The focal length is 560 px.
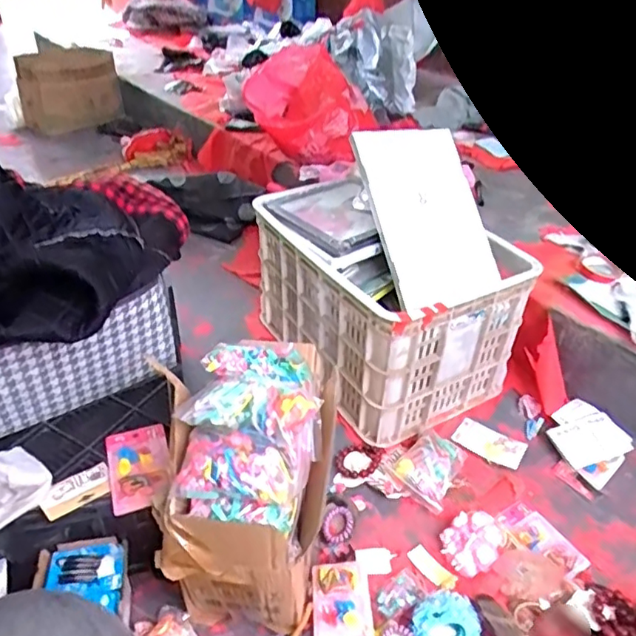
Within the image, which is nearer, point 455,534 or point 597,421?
point 455,534

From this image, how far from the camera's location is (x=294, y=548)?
0.649 meters

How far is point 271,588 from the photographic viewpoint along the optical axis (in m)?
0.682

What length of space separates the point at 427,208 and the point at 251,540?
2.163ft

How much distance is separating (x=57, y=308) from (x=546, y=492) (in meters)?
0.841

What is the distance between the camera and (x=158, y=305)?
2.689 feet

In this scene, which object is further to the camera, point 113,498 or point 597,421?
point 597,421

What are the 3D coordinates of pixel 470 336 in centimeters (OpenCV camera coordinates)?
(27.2, 3.2, 100.7)

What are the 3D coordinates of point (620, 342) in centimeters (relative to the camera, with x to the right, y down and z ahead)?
(55.5, 4.4, 103.5)

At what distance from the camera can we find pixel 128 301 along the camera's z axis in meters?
0.764

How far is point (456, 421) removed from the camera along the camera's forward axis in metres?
1.110

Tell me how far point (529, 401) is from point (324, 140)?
0.848 m

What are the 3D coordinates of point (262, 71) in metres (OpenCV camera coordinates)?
(-0.153, -0.674, 1.545)

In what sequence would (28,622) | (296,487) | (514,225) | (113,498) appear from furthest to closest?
(514,225) → (113,498) → (296,487) → (28,622)

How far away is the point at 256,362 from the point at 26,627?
457 mm

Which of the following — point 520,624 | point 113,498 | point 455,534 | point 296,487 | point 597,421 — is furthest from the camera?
point 597,421

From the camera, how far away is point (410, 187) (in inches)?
41.02

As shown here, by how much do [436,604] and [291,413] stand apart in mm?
359

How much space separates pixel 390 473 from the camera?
97.4cm

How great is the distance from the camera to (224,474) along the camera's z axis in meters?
0.633

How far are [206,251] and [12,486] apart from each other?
101.7 cm

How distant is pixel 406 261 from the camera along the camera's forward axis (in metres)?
0.982

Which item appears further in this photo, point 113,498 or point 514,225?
point 514,225
